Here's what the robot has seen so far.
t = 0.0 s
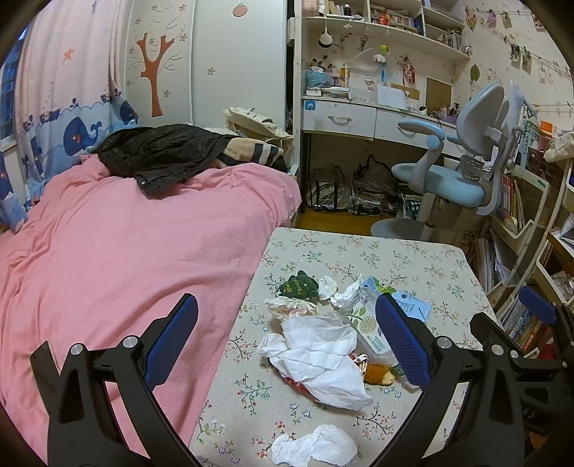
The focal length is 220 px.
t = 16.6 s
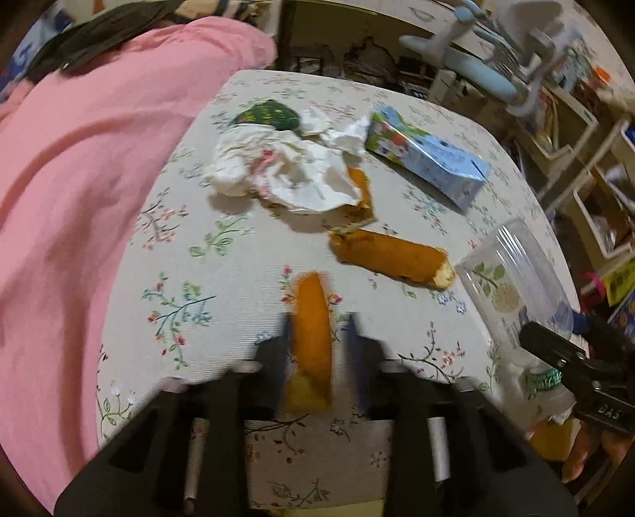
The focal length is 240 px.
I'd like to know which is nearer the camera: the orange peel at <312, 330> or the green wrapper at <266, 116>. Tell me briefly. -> The orange peel is closer.
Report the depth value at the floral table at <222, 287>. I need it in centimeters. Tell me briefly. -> 13.3 cm or so.
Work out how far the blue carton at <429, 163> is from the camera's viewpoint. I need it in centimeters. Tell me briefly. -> About 18.8 cm from the camera.
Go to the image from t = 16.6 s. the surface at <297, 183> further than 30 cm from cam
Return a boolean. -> False
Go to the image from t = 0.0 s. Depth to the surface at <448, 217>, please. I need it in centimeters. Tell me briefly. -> The depth is 92.8 cm.
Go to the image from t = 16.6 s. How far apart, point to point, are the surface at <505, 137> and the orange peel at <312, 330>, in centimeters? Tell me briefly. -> Somewhere around 113.4 cm.
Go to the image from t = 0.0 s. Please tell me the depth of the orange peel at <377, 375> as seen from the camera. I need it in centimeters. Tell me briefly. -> Close to 22.1 cm.
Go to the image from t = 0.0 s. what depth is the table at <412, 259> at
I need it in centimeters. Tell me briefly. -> Roughly 44.5 cm from the viewpoint.
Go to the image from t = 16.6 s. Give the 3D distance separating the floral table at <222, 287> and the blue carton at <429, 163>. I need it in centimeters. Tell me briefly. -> Approximately 19.1 cm.
